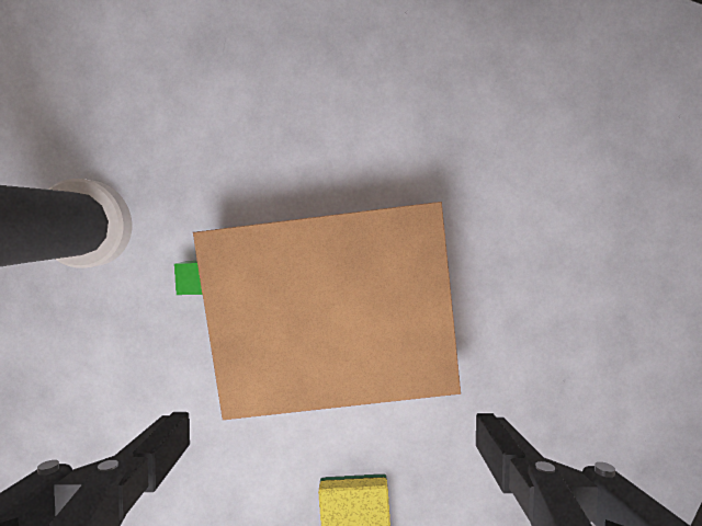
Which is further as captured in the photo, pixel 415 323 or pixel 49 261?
pixel 49 261

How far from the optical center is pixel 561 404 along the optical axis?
0.461m

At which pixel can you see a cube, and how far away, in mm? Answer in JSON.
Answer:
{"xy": [188, 278], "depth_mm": 422}

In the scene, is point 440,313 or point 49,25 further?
point 49,25

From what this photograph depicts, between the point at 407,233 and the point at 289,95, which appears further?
the point at 289,95

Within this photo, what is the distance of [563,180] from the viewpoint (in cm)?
43.7

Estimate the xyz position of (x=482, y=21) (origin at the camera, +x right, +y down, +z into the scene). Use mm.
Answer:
(129, -238, 423)

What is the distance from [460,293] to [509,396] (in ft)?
0.408

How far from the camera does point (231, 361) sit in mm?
387

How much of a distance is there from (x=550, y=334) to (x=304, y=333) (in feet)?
0.855

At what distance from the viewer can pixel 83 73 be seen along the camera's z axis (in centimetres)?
43.5

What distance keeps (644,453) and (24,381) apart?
0.675 m

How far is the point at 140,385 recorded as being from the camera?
466 mm

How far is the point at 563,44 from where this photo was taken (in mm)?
424

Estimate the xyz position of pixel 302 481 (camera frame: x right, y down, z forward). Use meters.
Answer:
(-0.054, 0.241, 0.474)

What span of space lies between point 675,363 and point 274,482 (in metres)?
0.448

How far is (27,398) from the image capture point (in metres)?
0.470

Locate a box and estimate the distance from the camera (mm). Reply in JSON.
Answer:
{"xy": [329, 311], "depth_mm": 381}

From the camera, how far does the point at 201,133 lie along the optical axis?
0.439 meters
